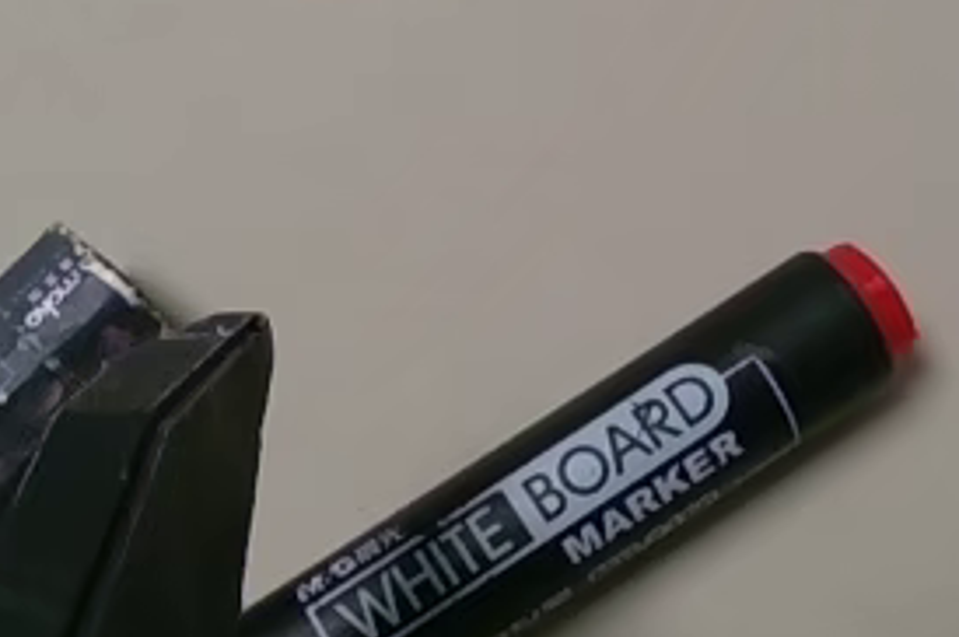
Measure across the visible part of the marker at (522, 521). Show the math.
Physical span ≈ 1.8 cm
Edge pixels: (483, 461), (572, 599)
Apparent span = √((572 − 483)² + (599 − 461)²) = 164 px
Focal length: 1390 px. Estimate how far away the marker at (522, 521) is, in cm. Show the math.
Distance from the camera = focal length × physical span ÷ apparent span = 1390 × 1.8 ÷ 164 = 15.3 cm
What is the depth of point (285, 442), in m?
0.17
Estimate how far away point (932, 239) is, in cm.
17.2
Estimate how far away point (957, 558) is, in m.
0.16
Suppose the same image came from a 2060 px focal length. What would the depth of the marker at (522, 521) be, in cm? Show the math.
Distance from the camera = focal length × physical span ÷ apparent span = 2060 × 1.8 ÷ 164 = 22.6 cm
